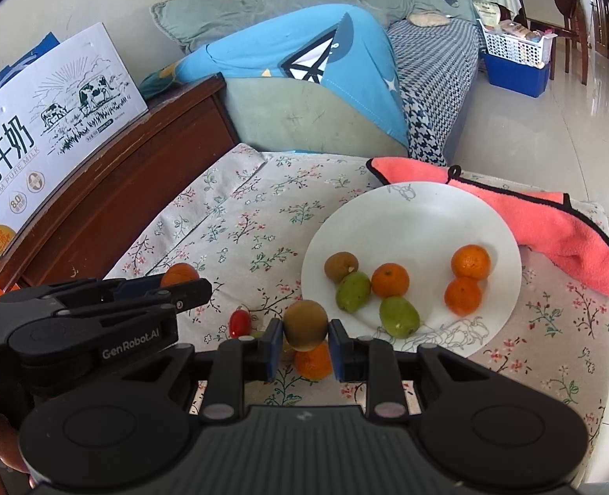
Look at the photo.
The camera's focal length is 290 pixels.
**What distance separates point 417,272 from the camera? Round it. Answer in a sentence.**
The distance from the camera to point 417,272 comes out to 0.25 m.

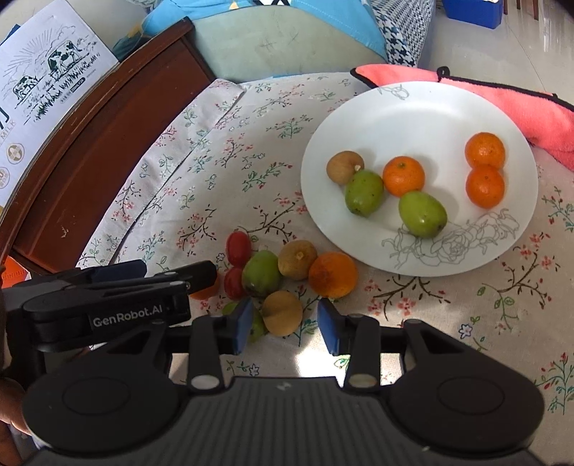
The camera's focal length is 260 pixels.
**What distance separates point 75,262 from the camera? Round it. Answer in a sentence.**
The distance from the camera to point 75,262 comes out to 0.30 m.

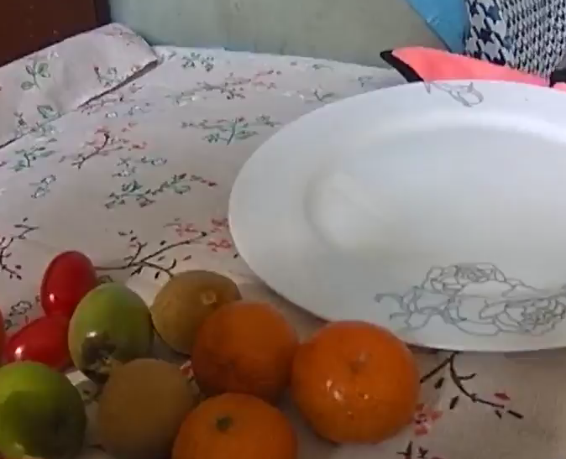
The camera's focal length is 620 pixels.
**What distance separates point 388,443 from the camera? Round it. Answer in a sentence.**
The distance from the camera to point 388,443 comes out to 0.16 m.

